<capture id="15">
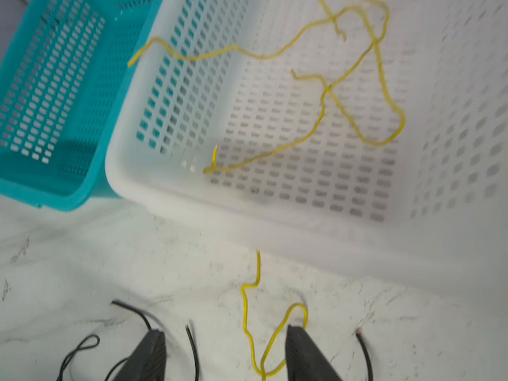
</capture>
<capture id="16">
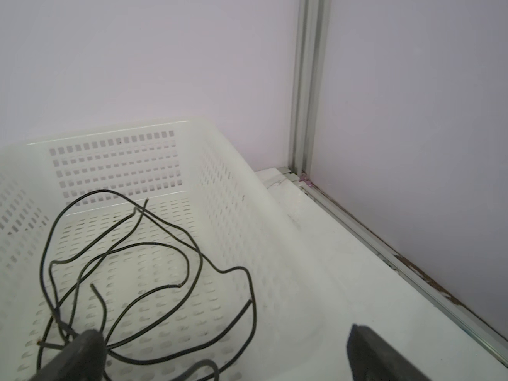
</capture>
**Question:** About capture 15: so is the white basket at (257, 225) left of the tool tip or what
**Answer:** no

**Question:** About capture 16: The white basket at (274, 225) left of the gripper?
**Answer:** no

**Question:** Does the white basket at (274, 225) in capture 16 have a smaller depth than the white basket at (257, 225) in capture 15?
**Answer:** no

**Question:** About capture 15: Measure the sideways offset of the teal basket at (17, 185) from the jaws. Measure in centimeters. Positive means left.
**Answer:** 20.1

